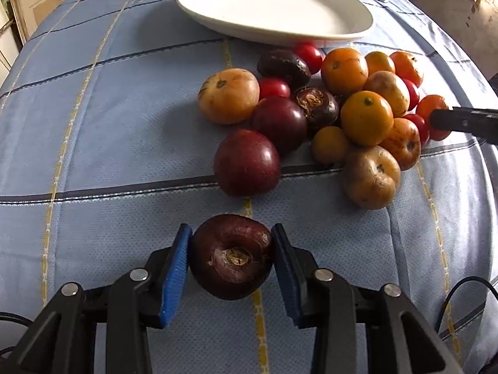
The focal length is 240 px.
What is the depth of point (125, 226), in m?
0.146
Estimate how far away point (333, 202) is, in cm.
15.0
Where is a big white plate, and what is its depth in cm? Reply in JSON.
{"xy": [268, 6], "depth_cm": 26.0}
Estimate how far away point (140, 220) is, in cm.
14.8
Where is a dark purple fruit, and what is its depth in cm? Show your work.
Pixel: (230, 251)
Opposite edges: (190, 243), (270, 270)
Apparent size = √((270 − 190)² + (270 − 243)²) = 84 px
Actual size ≈ 4.0 cm
Distance from the camera = focal length × actual size ÷ apparent size = 240 × 4.0 ÷ 84 = 11.4 cm
